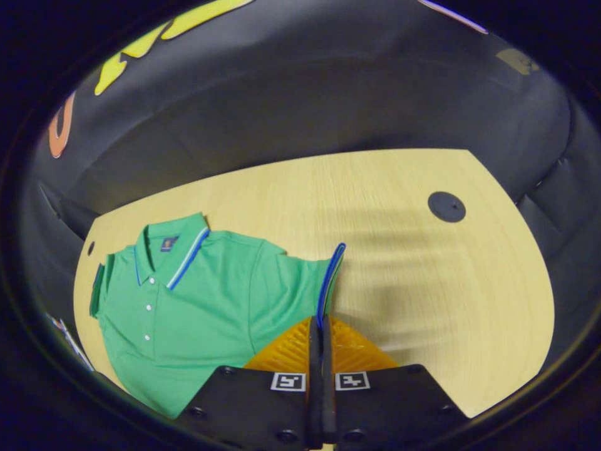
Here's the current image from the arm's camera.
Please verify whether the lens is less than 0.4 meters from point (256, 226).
yes

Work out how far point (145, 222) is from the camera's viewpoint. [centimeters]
33.4 centimeters from the camera.

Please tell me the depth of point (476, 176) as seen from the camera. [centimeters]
Close to 23.0 centimeters.

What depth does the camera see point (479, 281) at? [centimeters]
Approximately 14.3 centimeters.

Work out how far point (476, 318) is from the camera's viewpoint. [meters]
It's about 0.120 meters away.

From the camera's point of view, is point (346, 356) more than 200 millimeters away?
no

